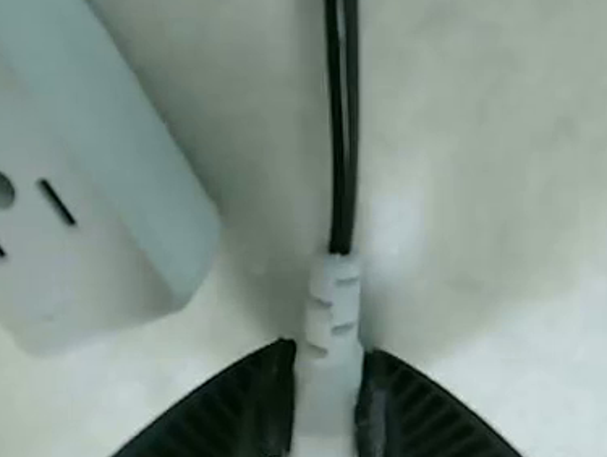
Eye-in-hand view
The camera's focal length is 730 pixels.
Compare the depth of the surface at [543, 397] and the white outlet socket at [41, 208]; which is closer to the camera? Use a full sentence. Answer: Of the surface at [543, 397] and the white outlet socket at [41, 208], the one in front from the camera's view is the white outlet socket at [41, 208].
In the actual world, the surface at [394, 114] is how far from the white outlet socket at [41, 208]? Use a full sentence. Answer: The direct distance between the surface at [394, 114] and the white outlet socket at [41, 208] works out to 4.9 centimeters.
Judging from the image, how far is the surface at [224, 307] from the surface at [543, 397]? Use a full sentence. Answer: A string stretched from the surface at [224, 307] to the surface at [543, 397] would measure 5.7 centimeters.
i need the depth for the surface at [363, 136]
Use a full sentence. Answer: The picture puts the surface at [363, 136] at a depth of 10.7 centimeters.
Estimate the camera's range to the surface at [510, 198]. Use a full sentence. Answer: Along the camera's viewing axis, the surface at [510, 198] is 10.7 centimeters out.
